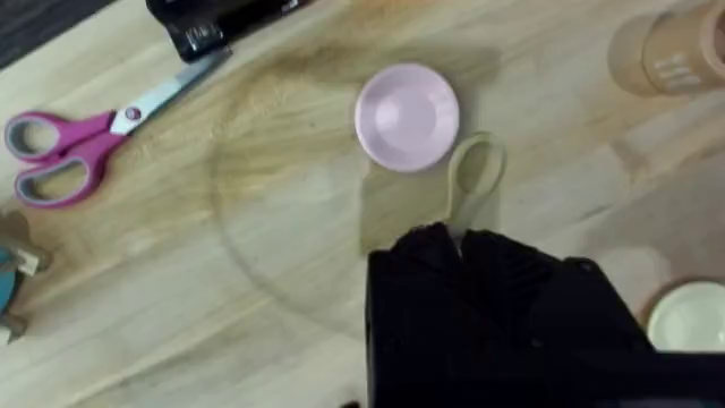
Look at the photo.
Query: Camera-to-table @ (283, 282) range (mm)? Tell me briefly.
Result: 348 mm from the camera.
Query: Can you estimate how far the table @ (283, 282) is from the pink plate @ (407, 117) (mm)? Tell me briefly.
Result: They're about 169 mm apart.
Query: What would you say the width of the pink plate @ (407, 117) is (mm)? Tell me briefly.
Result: Somewhere near 79 mm.
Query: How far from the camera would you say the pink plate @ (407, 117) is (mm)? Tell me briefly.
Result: It's roughly 319 mm from the lens.
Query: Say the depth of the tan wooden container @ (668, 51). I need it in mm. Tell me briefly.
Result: 283 mm, roughly.
